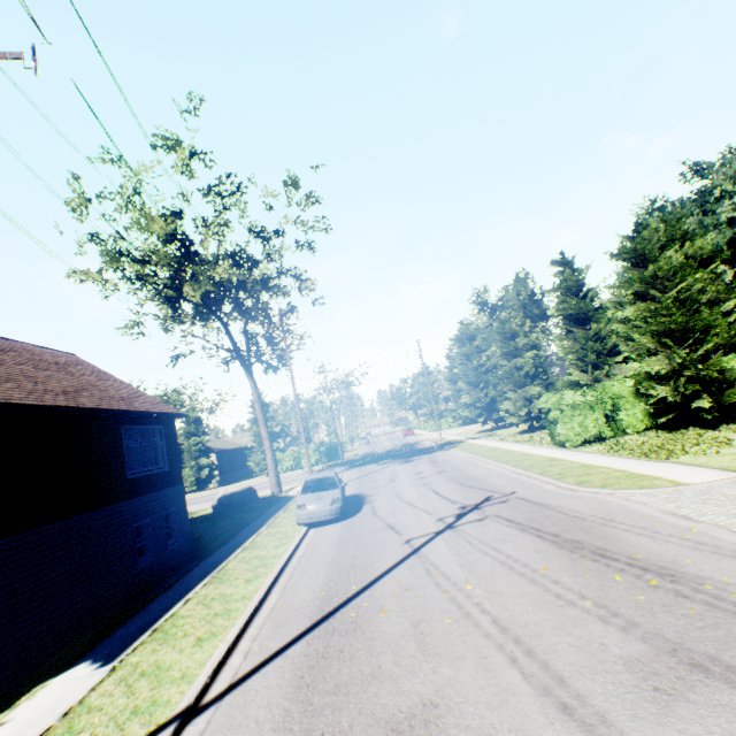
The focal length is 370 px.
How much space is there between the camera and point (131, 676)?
6070 millimetres

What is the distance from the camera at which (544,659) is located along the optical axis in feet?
14.9

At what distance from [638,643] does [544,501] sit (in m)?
6.61

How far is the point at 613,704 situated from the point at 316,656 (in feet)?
13.0

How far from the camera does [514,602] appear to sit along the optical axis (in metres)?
5.92

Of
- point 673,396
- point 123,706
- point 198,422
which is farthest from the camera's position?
point 198,422

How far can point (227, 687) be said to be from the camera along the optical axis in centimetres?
543

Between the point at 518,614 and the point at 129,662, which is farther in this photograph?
the point at 129,662

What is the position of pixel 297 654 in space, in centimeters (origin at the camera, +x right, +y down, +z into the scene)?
(-112, 455, 584)

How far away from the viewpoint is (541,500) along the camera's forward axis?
1095cm

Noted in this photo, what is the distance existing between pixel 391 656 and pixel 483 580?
244 centimetres

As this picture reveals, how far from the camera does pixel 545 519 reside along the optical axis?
9.30 m

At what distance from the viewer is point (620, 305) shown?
3209 centimetres

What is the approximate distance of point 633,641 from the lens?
4.50 meters

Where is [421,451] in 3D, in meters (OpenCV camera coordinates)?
(4.92, 7.67, 33.88)

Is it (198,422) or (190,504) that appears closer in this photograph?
(190,504)

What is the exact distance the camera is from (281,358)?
31094 mm

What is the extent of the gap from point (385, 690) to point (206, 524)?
1831 centimetres

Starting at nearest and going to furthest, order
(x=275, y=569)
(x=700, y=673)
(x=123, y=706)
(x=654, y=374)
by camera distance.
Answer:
(x=700, y=673) → (x=123, y=706) → (x=275, y=569) → (x=654, y=374)

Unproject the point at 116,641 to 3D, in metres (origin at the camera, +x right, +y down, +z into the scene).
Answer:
(-5.18, 5.63, 7.58)

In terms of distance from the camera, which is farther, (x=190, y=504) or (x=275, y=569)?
(x=190, y=504)

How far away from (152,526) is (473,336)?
3356cm

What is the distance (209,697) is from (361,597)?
9.69 ft
